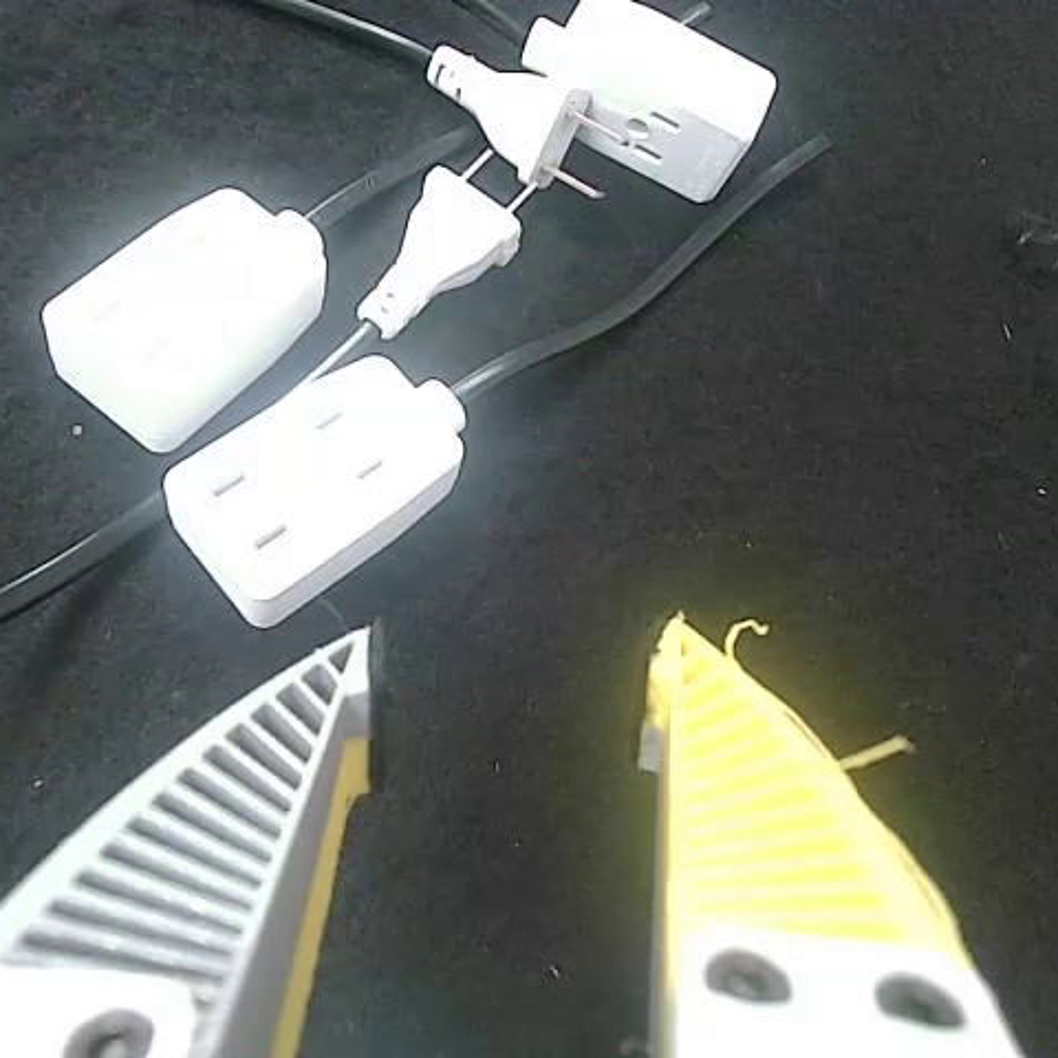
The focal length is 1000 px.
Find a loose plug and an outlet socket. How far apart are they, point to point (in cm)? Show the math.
Loose plug: pixel (441, 232), depth ≈ 21.1 cm
Outlet socket: pixel (314, 490), depth ≈ 17.5 cm
Offset in the image plane ≈ 5.9 cm
Depth offset = 21.1 − 17.5 = 3.6 cm
Distance = √(offset in the image plane² + depth offset²) = √(5.9² + 3.6²) = 6.9 cm
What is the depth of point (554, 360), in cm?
21.8
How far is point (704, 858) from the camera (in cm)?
9.0
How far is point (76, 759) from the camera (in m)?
0.166
